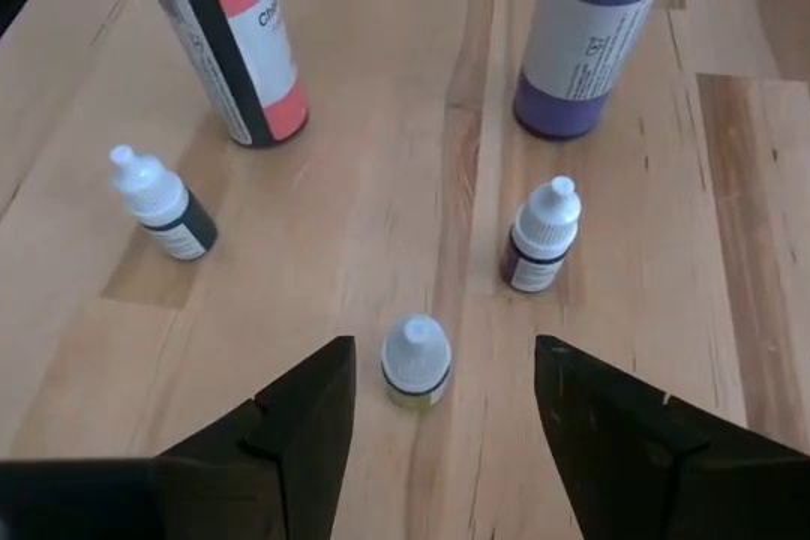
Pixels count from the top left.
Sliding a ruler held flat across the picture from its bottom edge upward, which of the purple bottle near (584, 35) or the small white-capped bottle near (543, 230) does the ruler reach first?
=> the small white-capped bottle
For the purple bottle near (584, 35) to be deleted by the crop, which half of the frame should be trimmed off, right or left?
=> right
